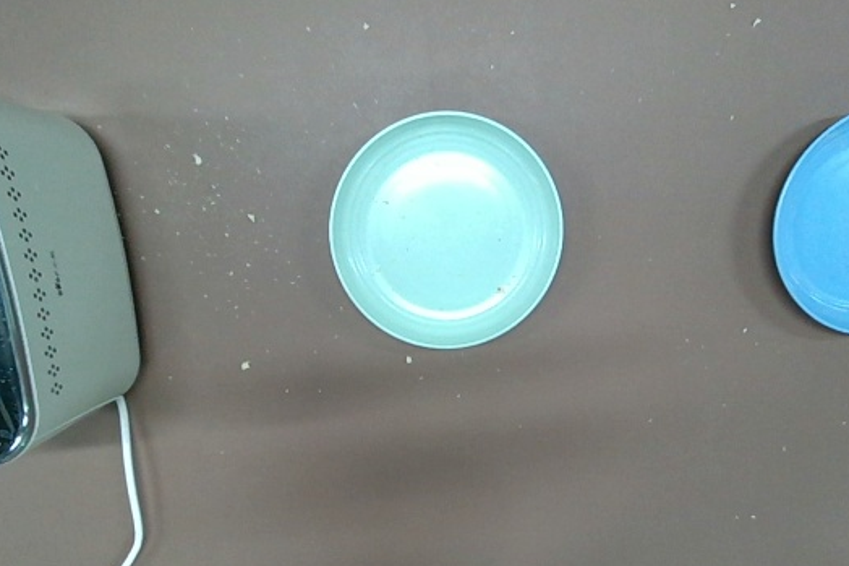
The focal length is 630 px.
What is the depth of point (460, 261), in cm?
55.6
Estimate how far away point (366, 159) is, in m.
0.524
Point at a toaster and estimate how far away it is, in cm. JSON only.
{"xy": [13, 190], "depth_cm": 40.0}
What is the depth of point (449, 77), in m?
0.525
